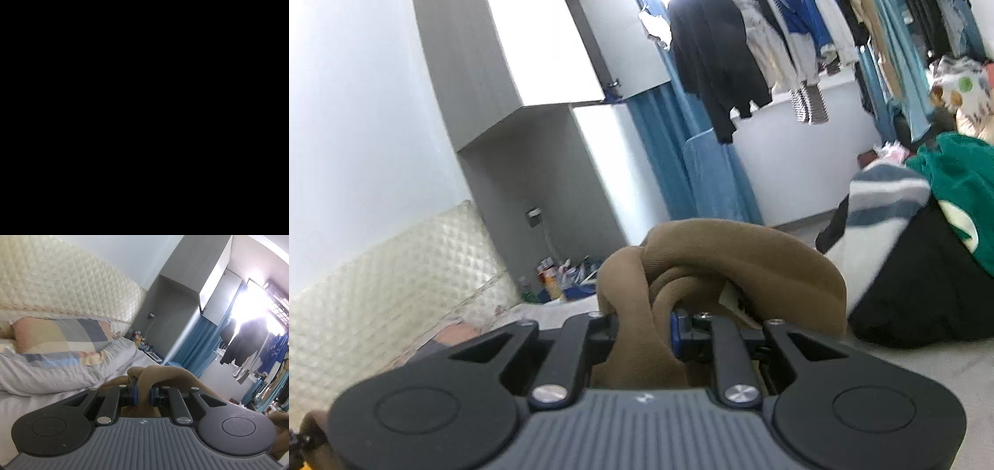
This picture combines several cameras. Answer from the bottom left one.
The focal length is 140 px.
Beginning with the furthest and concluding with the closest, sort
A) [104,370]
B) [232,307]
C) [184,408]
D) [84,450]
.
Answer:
[232,307]
[104,370]
[184,408]
[84,450]

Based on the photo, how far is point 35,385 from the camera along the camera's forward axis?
30.0 cm

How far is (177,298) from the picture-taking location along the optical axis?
161.5cm

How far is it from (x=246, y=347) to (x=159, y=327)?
1195 millimetres

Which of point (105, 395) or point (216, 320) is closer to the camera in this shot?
point (105, 395)

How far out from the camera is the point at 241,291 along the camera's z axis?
2.017 meters

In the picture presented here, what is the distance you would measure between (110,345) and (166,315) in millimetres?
1103

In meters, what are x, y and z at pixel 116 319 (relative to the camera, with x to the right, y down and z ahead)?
(-0.256, -0.273, 1.152)

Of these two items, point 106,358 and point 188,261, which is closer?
point 106,358

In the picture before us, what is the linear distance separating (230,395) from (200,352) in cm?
116.0

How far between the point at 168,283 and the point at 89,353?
135.6 cm

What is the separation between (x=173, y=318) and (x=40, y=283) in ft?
4.951

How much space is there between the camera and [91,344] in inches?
26.25

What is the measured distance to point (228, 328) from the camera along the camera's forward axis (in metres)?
2.071

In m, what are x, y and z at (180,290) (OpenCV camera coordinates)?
(0.411, -0.721, 1.457)

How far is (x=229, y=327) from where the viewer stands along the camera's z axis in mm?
2071

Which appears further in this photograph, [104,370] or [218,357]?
[218,357]

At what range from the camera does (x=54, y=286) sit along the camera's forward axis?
53.0 centimetres

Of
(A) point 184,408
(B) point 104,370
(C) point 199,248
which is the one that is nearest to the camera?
(A) point 184,408

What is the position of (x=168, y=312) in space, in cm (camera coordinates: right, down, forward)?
(28.2, -49.7, 168.9)

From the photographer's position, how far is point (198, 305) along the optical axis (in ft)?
5.096

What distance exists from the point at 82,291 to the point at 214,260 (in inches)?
51.83

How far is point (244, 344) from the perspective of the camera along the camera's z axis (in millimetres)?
1392
